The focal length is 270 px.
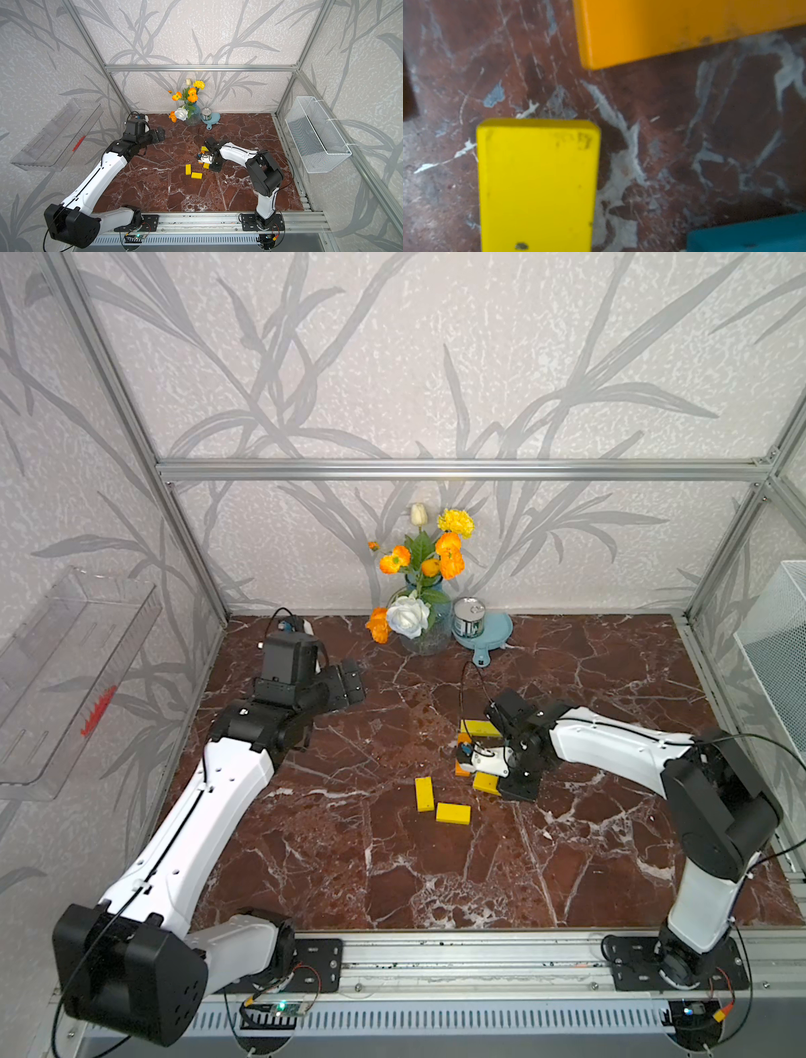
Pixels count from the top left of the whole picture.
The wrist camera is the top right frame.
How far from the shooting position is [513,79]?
89mm

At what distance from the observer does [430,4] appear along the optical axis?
78 millimetres

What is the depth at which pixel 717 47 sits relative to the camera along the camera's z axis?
0.354 feet

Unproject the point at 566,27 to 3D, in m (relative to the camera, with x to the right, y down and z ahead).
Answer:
(-0.013, -0.029, 0.092)

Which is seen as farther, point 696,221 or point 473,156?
point 696,221

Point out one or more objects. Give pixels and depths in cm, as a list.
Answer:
- yellow building block [537,210]: 6.6 cm

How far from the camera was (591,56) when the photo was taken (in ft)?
0.270

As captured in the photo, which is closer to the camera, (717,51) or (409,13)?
(409,13)

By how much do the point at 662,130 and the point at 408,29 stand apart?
92 mm

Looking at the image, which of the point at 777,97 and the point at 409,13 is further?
the point at 777,97

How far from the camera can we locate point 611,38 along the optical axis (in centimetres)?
8.3

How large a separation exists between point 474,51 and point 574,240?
63 millimetres

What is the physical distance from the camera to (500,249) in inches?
2.59

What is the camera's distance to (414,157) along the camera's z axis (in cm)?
8.4

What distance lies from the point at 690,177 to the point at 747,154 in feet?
0.072

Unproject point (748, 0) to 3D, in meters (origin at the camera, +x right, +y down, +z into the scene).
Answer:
(0.037, -0.031, 0.092)

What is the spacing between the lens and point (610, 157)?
0.104m
